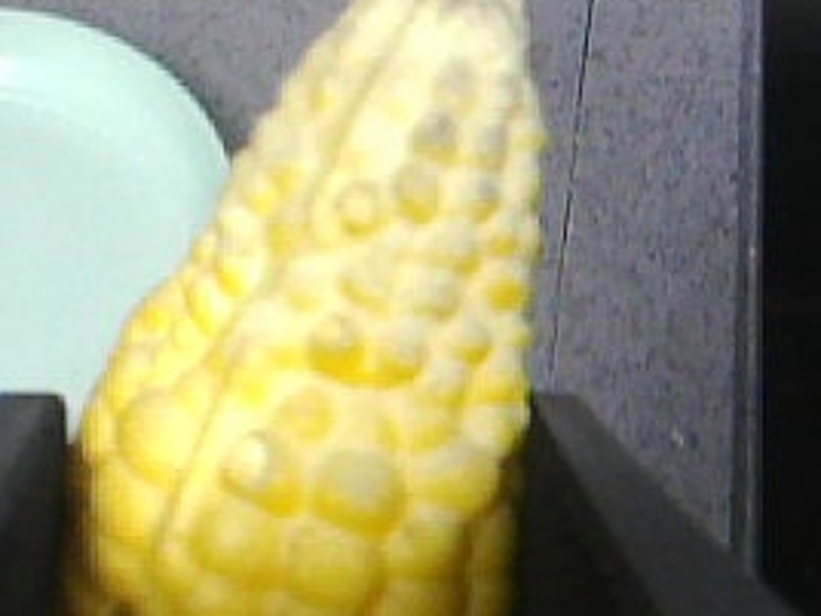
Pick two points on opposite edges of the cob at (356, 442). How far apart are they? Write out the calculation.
True size ≈ 3.2 cm
Endpoints: (85, 425), (516, 452)
Size in pixels = √((516 - 85)² + (452 - 425)²) = 432 px
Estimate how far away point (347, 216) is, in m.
0.108
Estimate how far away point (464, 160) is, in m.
0.111
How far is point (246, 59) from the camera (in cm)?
55.5
